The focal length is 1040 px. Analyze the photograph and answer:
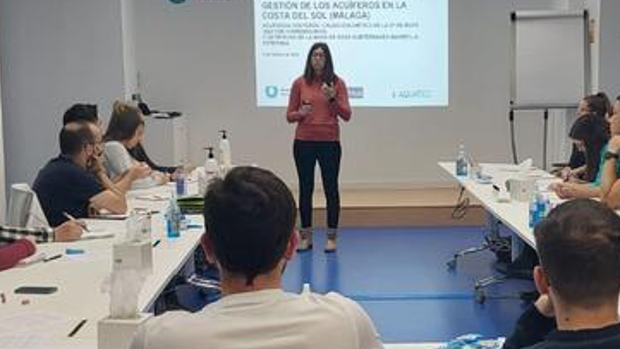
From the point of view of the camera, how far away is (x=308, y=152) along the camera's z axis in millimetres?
8636

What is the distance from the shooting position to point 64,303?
3.50 m

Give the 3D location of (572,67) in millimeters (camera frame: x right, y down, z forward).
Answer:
(2653, -1072, 10440)

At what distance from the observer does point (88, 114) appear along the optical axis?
252 inches

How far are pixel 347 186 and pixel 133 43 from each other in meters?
2.78

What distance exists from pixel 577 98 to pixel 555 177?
11.7ft

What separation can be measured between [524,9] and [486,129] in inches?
55.0

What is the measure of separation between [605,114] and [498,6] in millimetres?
4142

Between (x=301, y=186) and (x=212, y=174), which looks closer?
(x=212, y=174)

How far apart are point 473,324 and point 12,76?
6.19 m

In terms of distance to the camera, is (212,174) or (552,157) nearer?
(212,174)

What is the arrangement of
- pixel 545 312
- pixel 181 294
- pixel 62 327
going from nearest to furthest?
pixel 545 312, pixel 62 327, pixel 181 294

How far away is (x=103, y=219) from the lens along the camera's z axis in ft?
17.9

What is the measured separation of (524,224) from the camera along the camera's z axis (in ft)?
17.7

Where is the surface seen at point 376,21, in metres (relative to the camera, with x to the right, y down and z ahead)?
(0.75, -1.68, 11.53)

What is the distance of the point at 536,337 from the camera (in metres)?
2.35

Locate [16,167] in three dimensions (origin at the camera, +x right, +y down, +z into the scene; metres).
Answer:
(-2.96, -0.06, 10.69)

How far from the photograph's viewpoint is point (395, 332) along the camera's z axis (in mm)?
5784

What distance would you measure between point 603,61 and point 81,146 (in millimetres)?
6139

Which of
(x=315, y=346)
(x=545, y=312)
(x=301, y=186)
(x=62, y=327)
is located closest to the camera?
(x=315, y=346)

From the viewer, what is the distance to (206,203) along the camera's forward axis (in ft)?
6.68

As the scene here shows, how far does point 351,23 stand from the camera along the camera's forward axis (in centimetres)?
1152
